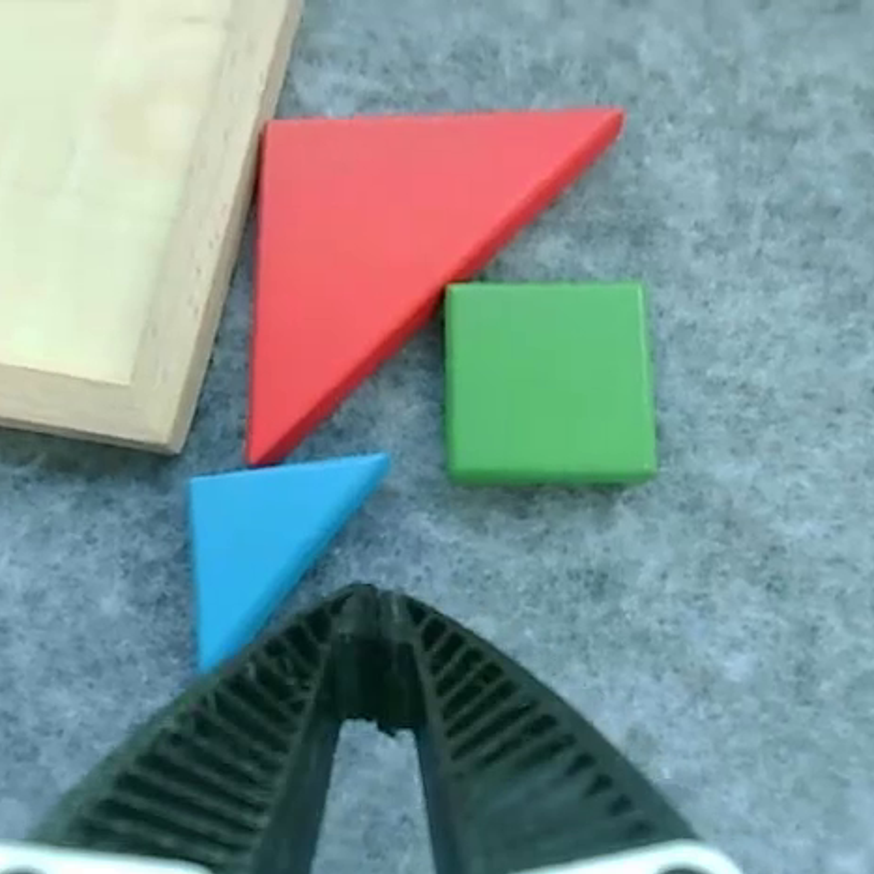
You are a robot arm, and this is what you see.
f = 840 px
Seen from the reverse side of a transparent slide of this photo, which side of the red triangle at pixel (360, 246) is the green square at pixel (549, 380) on: left or right?
left
If you numbered the light blue triangle at pixel (266, 534) and the green square at pixel (549, 380) from right to left, which would get number 1: the light blue triangle at pixel (266, 534) or the green square at pixel (549, 380)?
the green square
